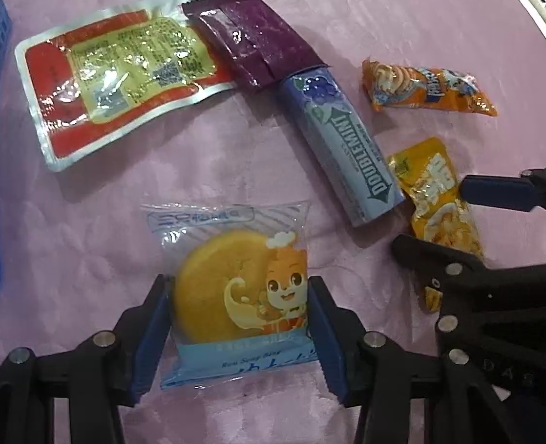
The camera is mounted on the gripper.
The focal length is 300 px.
<question>Which is farther from the spot the photo was taken from, the spot at <329, 183> or the spot at <169, 250>?</question>
<answer>spot at <329, 183></answer>
<question>Work out how far the spot at <146, 343> is from the camera's viewpoint. (in centimetres) Just the number.</question>
<answer>7.3</answer>
<question>Tell me the distance from the camera to the spot at <183, 178>. (in centimetres) Just the number.</question>
<answer>11.6</answer>
<question>Is the spot at <55, 210> more in the foreground than the spot at <493, 182>? Write 1 for yes and 0 for no.</question>
<answer>1</answer>
<question>Along the viewing direction, how far away is the spot at <176, 59> in centimetres? Just the number.</question>
<answer>12.2</answer>
<question>How far would I have to move to get from the spot at <329, 183> to the spot at <169, 250> in a straight line in centimetres? Just the number.</question>
<answer>7.2</answer>
